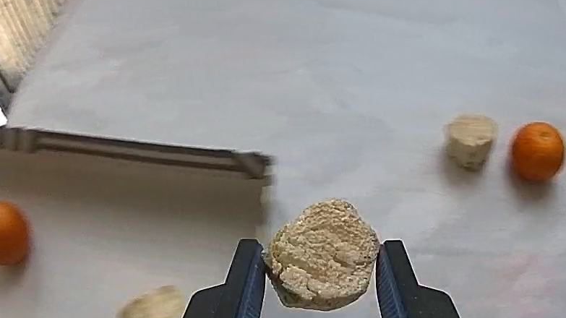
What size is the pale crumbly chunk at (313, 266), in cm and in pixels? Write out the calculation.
Real size ≈ 3.0 cm
Edge pixels: (278, 294), (368, 225)
Apparent size = √((368 − 278)² + (294 − 225)²) = 113 px
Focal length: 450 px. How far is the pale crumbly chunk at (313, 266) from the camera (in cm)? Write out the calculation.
Distance = focal length × real size ÷ apparent size = 450 × 3.0 ÷ 113 = 11.9 cm
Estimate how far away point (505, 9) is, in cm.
32.1
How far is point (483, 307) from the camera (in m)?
0.195
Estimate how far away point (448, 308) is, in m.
0.088
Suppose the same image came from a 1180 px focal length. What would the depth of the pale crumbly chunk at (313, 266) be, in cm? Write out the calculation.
Distance = focal length × real size ÷ apparent size = 1180 × 3.0 ÷ 113 = 31.3 cm
